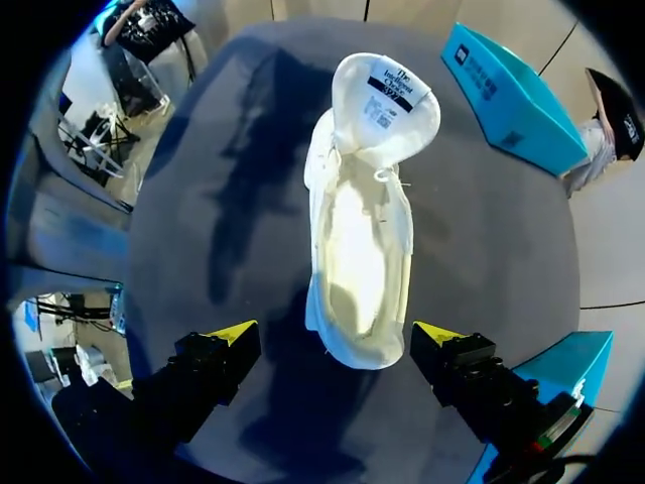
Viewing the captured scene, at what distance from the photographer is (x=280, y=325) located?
0.729 ft

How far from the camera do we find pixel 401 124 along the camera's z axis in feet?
0.39

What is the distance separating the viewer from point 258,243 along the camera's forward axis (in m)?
0.24

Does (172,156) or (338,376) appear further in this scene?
(172,156)

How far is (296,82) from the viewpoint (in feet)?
0.98

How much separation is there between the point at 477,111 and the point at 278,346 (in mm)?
543

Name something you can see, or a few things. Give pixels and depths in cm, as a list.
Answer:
- tongue label (388, 85): 10.1 cm

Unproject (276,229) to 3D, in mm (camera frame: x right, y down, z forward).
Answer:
(-70, -22, 242)

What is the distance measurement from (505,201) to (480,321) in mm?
205

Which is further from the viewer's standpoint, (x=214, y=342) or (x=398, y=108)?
(x=398, y=108)

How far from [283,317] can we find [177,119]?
42.8cm

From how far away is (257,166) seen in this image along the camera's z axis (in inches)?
10.15

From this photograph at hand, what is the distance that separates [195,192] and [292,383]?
11.24 inches

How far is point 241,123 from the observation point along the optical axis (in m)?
0.27

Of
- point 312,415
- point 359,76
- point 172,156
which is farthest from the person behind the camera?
point 172,156

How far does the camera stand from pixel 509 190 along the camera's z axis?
0.901 feet

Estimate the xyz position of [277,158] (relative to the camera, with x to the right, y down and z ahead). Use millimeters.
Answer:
(-79, -121, 261)

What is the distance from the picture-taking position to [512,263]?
249mm
